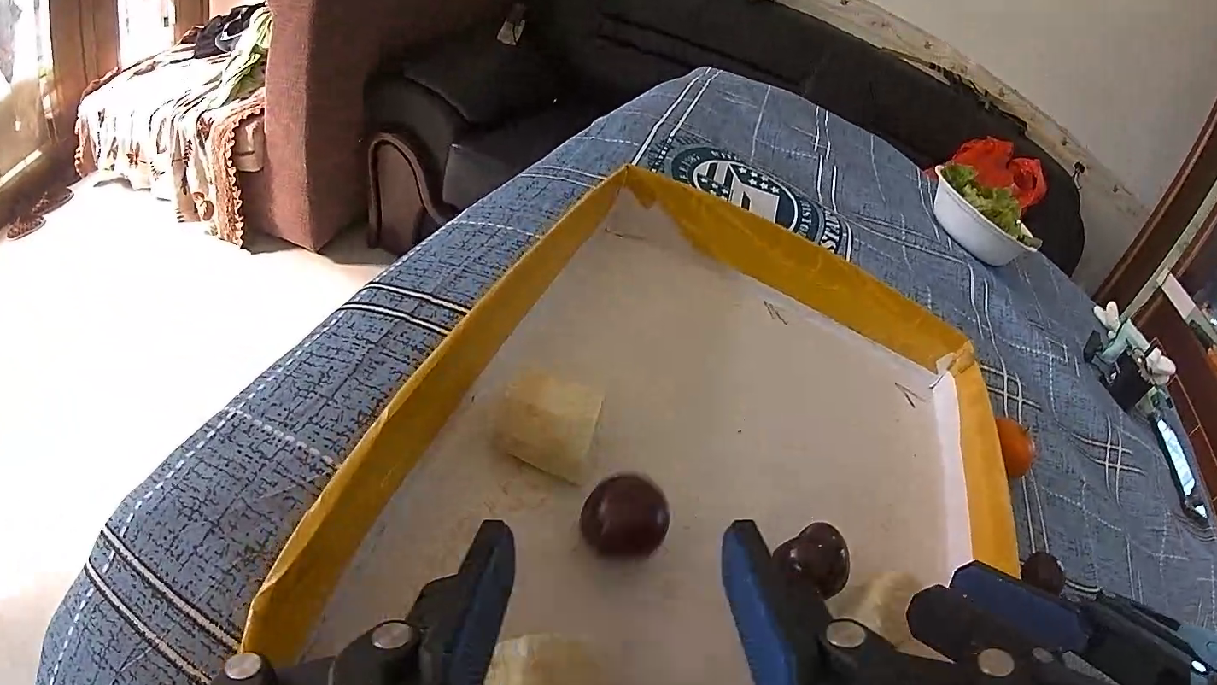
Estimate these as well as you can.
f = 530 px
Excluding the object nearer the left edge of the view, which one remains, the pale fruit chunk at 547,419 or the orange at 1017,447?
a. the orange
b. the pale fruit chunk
a
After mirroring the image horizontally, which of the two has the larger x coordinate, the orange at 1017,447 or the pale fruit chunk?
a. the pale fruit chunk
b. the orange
a
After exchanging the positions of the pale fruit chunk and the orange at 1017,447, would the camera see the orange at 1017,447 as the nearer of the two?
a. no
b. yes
b
